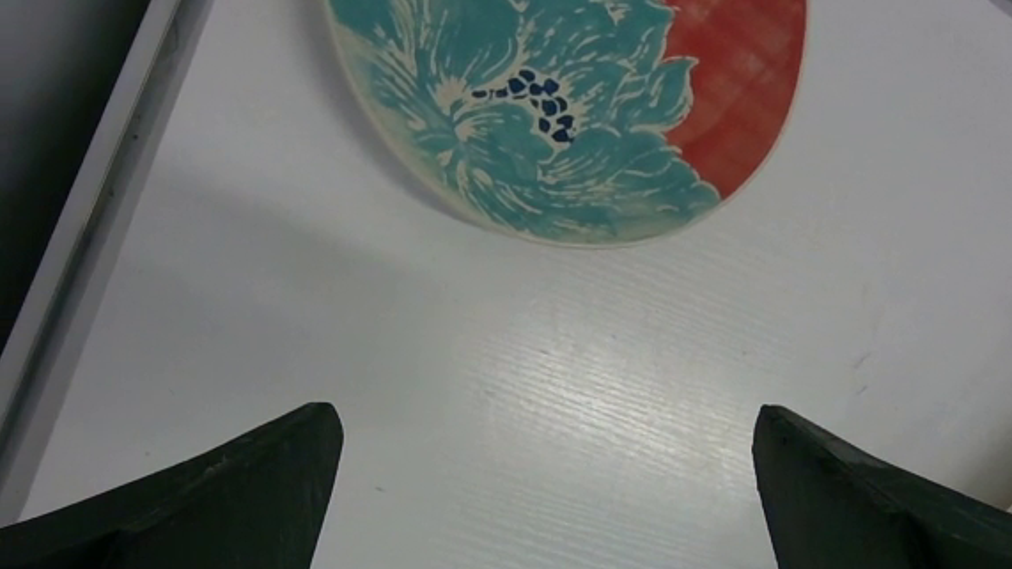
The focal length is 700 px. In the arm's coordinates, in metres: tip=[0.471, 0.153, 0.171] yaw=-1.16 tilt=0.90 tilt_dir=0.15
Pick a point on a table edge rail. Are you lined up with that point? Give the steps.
Table edge rail: at (107, 174)
Where the gripper would land if it went straight down: (445, 370)
Gap right in the image ≈ -0.135 m
Gap up in the image ≈ 0.084 m
Image right, in the arm's axes = (cos(yaw), sin(yaw)) = (cos(-1.16), sin(-1.16)) = (0.399, -0.917)
Image up, in the arm's axes = (-sin(yaw), cos(yaw)) = (0.917, 0.399)
Move = gap right × image right + gap up × image up = -0.135 × (0.399, -0.917) + 0.084 × (0.917, 0.399) = (0.023, 0.157) m
Goal = tip + move = (0.471, 0.153) + (0.023, 0.157) = (0.494, 0.310) m
Length of the move = √(0.023² + 0.157²) = 0.159 m
Lined up (within 0.02 m)? 0.159 ≥ 0.02, so no
